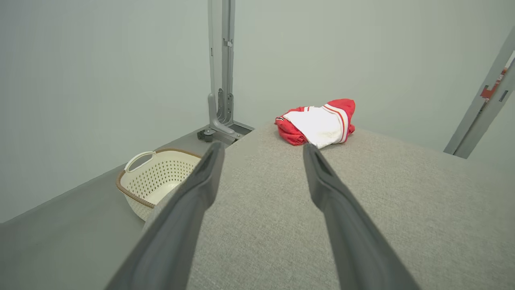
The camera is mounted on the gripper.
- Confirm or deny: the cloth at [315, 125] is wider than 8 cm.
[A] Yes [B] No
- [A]
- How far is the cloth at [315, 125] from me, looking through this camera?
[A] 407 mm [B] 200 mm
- [A]
